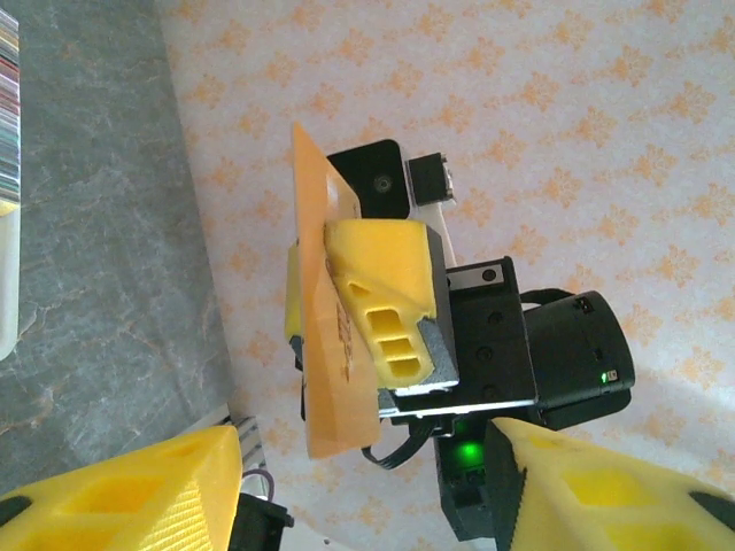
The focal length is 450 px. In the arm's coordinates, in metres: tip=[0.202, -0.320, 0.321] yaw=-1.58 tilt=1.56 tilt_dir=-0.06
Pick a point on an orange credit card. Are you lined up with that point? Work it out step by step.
Orange credit card: at (327, 395)
Where the gripper would land if lowered vertically: left of the image
Gap right in the image ≈ 0.001 m
Gap up in the image ≈ 0.017 m
Image right, in the arm's axes = (cos(yaw), sin(yaw)) = (cos(-1.58), sin(-1.58)) = (-0.009, -1.000)
Image up, in the arm's axes = (-sin(yaw), cos(yaw)) = (1.000, -0.009)
Move = gap right * image right + gap up * image up = 0.001 * (-0.009, -1.000) + 0.017 * (1.000, -0.009) = (0.017, -0.001) m
Target = tip + move = (0.202, -0.320) + (0.017, -0.001) = (0.219, -0.321) m
Distance to move = sqrt(0.017^2 + (-0.001)^2) = 0.017 m
Lined up (within 0.02 m)? 0.017 < 0.02, so yes
